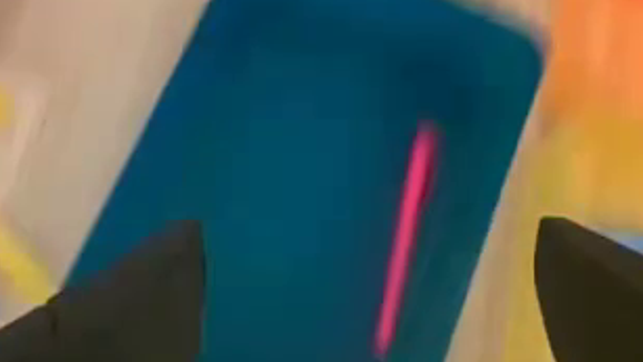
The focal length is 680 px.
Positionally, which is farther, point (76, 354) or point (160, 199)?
point (160, 199)

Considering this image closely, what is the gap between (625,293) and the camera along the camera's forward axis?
0.274 feet

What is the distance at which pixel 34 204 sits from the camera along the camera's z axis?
0.387m

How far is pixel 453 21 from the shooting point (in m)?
0.401

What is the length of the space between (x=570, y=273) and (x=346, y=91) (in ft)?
1.128

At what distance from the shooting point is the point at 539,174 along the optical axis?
0.441 meters

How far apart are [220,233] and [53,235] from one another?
0.095 metres

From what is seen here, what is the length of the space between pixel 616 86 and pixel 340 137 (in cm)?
19.8

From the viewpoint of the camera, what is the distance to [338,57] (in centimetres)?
43.4

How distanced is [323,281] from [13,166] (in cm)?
19.2

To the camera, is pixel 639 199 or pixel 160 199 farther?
pixel 639 199

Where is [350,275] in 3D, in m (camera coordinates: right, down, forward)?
(0.017, 0.056, 0.411)

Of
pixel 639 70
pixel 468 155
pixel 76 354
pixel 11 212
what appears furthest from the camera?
pixel 639 70

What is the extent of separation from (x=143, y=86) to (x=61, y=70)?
0.162 feet

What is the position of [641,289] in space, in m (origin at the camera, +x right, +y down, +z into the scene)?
(0.038, 0.013, 0.081)

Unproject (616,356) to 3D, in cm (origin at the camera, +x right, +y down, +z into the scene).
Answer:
(3.7, 2.2, 8.6)

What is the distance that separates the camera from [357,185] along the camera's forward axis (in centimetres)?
42.2

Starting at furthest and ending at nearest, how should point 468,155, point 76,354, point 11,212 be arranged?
1. point 468,155
2. point 11,212
3. point 76,354

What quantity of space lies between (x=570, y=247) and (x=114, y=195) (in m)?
0.281

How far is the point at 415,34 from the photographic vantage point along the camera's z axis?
0.430 meters

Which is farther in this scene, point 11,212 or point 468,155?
point 468,155

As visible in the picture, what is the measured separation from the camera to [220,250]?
402 millimetres

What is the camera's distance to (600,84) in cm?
46.1
